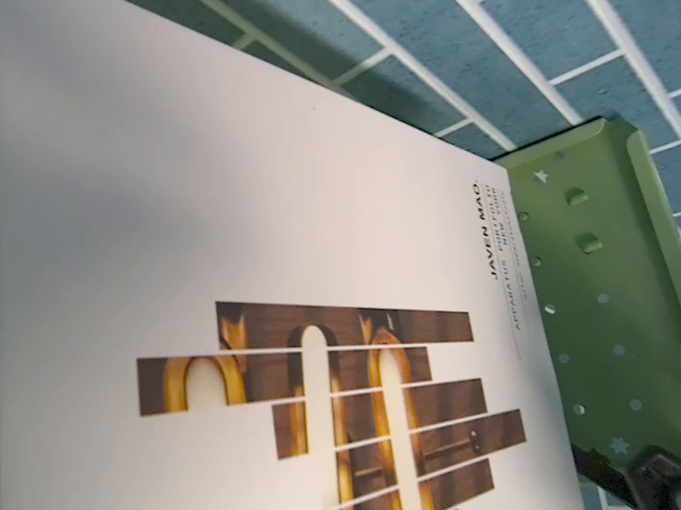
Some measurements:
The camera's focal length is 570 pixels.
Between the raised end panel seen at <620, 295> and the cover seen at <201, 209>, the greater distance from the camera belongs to the raised end panel.
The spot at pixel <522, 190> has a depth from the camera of 43.7 cm.
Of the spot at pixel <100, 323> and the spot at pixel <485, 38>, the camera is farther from the spot at pixel <485, 38>.
